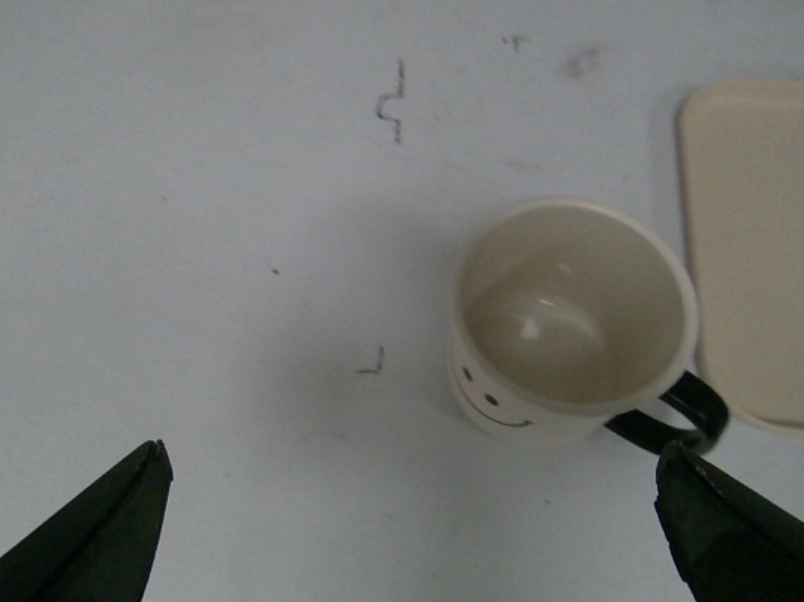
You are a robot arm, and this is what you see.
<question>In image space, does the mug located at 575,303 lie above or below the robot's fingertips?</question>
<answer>Above</answer>
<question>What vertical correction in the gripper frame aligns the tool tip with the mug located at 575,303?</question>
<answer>Down by 79 mm</answer>
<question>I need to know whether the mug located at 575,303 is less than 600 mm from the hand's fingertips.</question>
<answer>Yes</answer>
